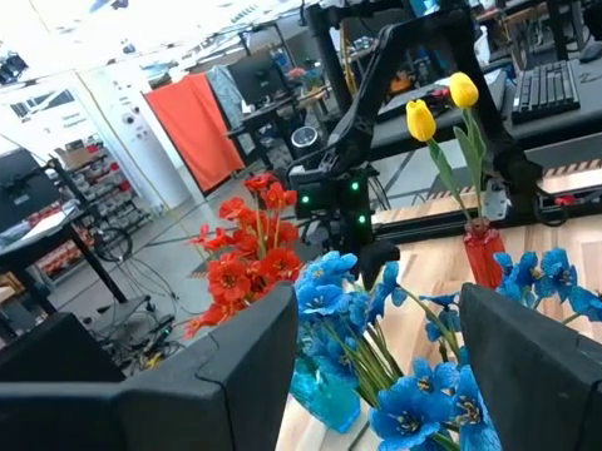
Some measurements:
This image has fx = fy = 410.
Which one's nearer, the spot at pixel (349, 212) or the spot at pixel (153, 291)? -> The spot at pixel (349, 212) sits closer.
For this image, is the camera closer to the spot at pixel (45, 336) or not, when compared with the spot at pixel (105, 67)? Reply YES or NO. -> YES.
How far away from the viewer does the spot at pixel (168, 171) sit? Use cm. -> I'd say 613 cm.
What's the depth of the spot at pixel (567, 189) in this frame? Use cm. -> Looks like 74 cm.
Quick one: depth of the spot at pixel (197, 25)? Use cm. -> The depth is 533 cm.
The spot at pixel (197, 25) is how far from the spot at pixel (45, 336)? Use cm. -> Close to 434 cm.
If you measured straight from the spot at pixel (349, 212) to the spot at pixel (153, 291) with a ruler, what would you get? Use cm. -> 344 cm
